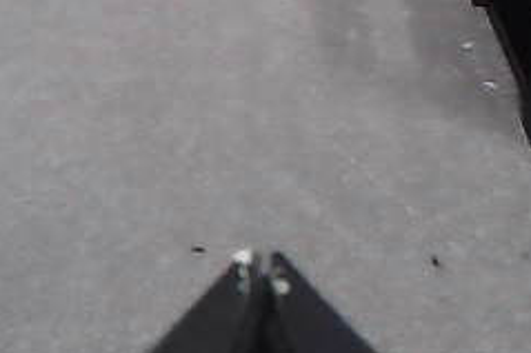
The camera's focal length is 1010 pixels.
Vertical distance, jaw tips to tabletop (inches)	4.6
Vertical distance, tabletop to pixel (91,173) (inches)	0.0
